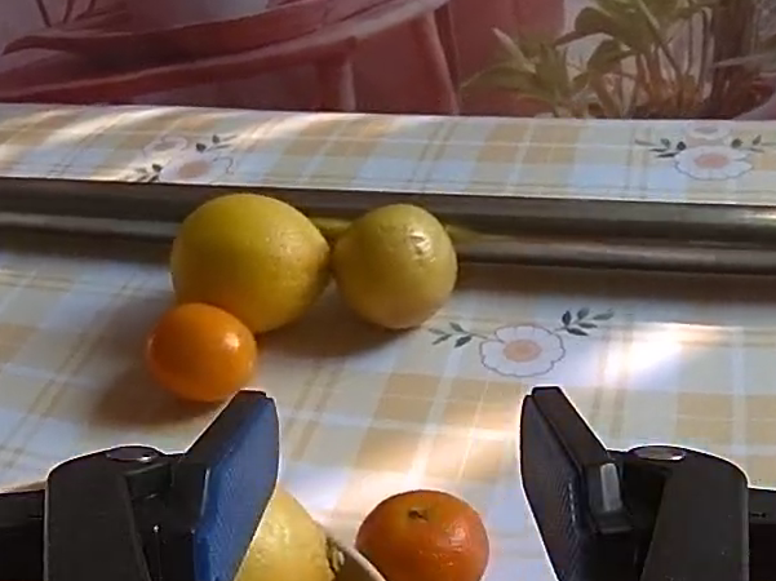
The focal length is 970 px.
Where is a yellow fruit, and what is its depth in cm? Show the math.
Location: (251, 257)
Endpoints: (178, 229), (321, 290)
Apparent size = sqrt((321 - 178)**2 + (290 - 229)**2) = 155 px
Real size ~ 6.1 cm
Depth = focal length * real size / apparent size = 970 * 6.1 / 155 = 38.2 cm
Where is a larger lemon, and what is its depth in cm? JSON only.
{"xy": [287, 571], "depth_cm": 22.9}
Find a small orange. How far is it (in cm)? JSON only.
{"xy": [424, 542], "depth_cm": 25.1}
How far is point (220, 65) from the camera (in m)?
0.786
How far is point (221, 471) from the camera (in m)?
0.109
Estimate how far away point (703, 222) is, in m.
0.368
